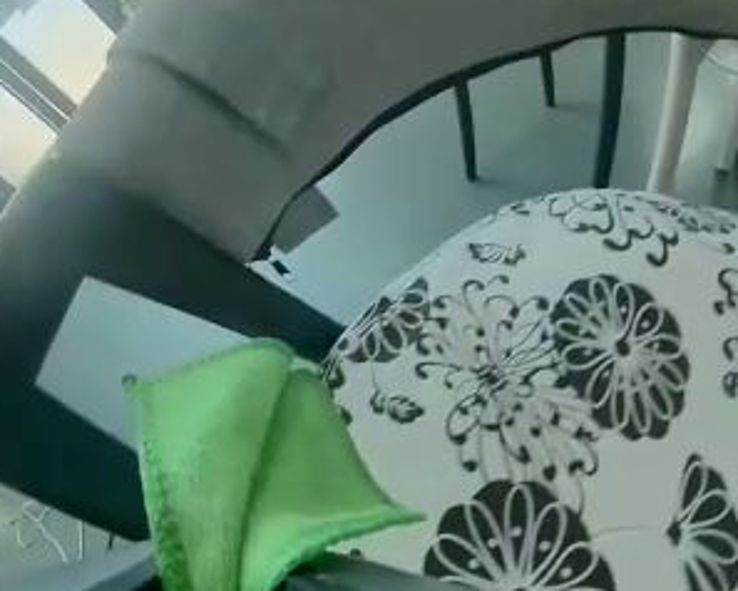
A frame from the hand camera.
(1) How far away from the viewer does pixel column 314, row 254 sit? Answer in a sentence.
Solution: The distance between the lens and pixel column 314, row 254 is 93.4 cm.
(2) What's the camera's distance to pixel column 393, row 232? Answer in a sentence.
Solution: Looking through the camera, pixel column 393, row 232 is about 89.5 cm away.
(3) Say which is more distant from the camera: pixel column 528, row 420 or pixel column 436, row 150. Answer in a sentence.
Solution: Seen from the camera, of pixel column 528, row 420 and pixel column 436, row 150 the further one is pixel column 436, row 150.
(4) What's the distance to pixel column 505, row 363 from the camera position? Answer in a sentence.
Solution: Pixel column 505, row 363 is at a depth of 20.0 cm.
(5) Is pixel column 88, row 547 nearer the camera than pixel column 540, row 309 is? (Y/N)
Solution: N
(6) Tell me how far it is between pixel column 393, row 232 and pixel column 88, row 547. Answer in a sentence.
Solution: Between pixel column 393, row 232 and pixel column 88, row 547, the distance is 110.5 cm.
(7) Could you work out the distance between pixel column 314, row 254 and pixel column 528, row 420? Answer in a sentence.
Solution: The distance from pixel column 314, row 254 to pixel column 528, row 420 is 79.8 cm.
